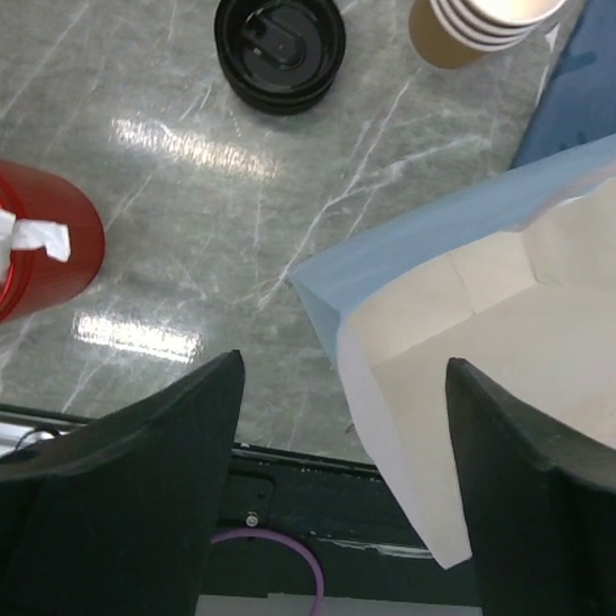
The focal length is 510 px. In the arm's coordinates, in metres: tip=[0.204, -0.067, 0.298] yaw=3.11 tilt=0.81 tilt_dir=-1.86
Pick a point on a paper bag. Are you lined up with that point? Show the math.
Paper bag: at (604, 277)
Going straight down, the gripper lands at: (272, 291)
Offset right in the picture ≈ 0.227 m
Offset up in the picture ≈ 0.017 m
Picture right, in the arm's axes = (cos(yaw), sin(yaw)) = (cos(3.11), sin(3.11)) = (-1.000, 0.032)
Picture up, in the arm's axes = (-sin(yaw), cos(yaw)) = (-0.032, -1.000)
Move = offset right · picture right + offset up · picture up = 0.227 · (-1.000, 0.032) + 0.017 · (-0.032, -1.000) = (-0.228, -0.010) m
Target = tip + move = (0.204, -0.067) + (-0.228, -0.010) = (-0.024, -0.077) m
Length of the move = √((-0.228)² + (-0.010)²) = 0.228 m
Lined up (within 0.02 m)? 0.228 ≥ 0.02, so no
